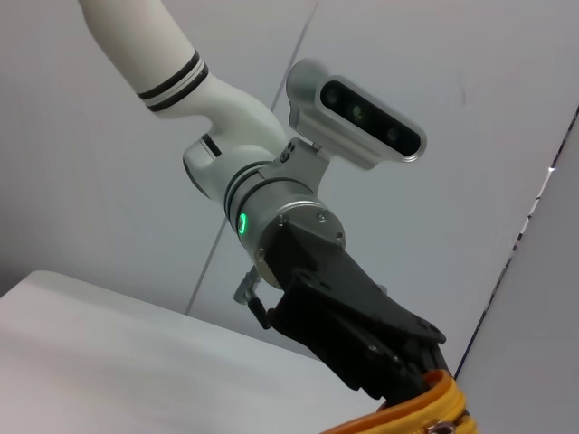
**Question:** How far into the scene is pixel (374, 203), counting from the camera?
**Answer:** 30.2 in

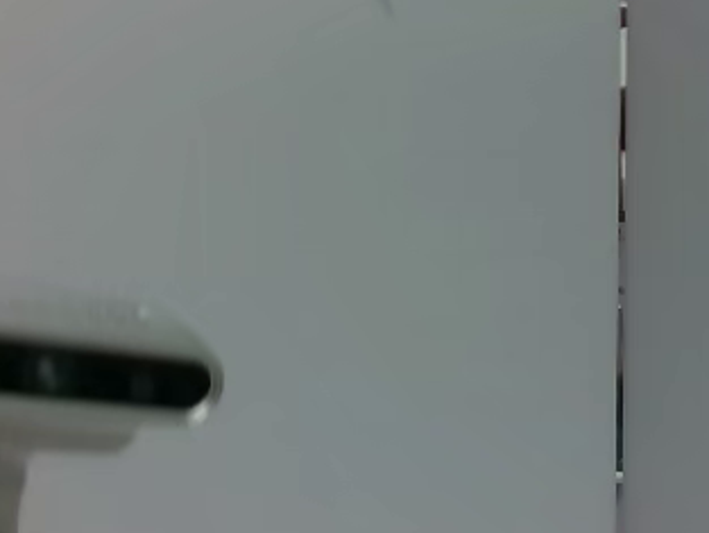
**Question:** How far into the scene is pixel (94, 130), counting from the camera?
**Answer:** 31.1 in

